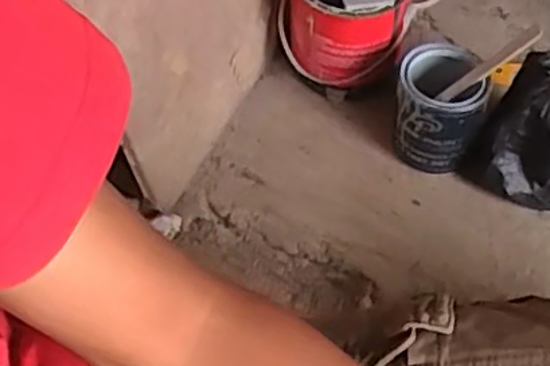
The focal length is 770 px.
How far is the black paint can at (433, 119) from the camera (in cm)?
94.3
